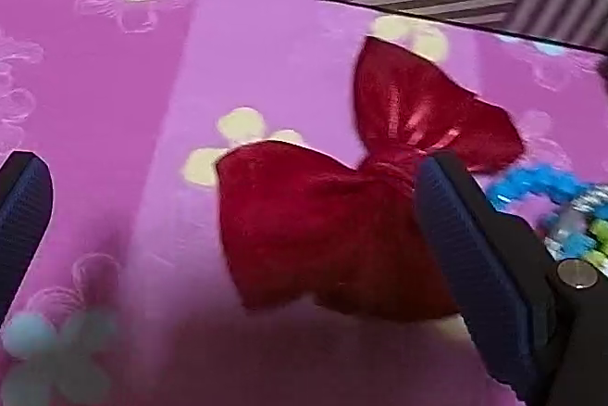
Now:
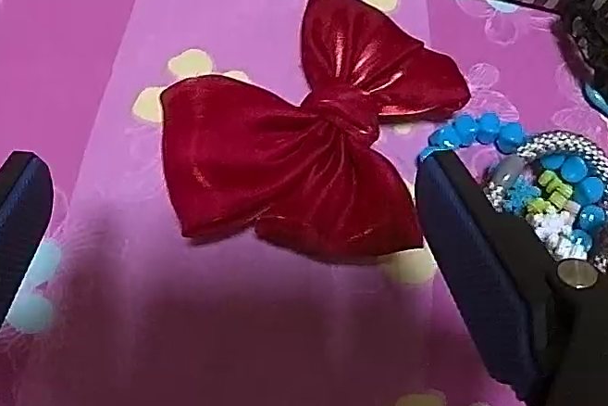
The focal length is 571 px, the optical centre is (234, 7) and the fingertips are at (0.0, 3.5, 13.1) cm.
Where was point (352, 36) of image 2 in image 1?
[406, 92]
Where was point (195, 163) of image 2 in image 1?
[254, 235]
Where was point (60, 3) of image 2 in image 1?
[102, 59]
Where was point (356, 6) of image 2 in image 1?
[409, 60]
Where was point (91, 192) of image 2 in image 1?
[146, 260]
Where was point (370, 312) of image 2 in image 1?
[425, 367]
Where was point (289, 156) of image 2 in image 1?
[348, 222]
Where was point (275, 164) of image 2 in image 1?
[334, 231]
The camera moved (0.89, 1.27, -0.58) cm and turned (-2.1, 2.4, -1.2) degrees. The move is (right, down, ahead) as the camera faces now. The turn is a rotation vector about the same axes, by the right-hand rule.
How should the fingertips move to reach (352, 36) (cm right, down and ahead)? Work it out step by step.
Match in image 1: (406, 92)
Lens distortion: too large to triangulate
Estimated depth: about 19.0 cm
Right of the camera = (x - centre x) * depth / focal length = (352 - 234) * 19.0 / 571 = 3.9 cm
Down from the camera = (y - centre y) * depth / focal length = (36 - 7) * 19.0 / 571 = 1.0 cm
From the fingertips = (right, down, depth) - fingertips = (3.9, 1.0, 19.0) - (0.0, 3.5, 13.1) = (3.9, -2.5, 5.9) cm
Between the fingers? no
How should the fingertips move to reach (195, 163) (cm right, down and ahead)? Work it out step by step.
Match in image 1: (254, 235)
Lens distortion: too large to triangulate
Estimated depth: about 15.2 cm
Right of the camera: about -1.1 cm
Down from the camera: about 4.3 cm
From the fingertips = (right, down, depth) - fingertips = (-1.1, 4.3, 15.2) - (0.0, 3.5, 13.1) = (-1.1, 0.8, 2.1) cm
Between the fingers? no
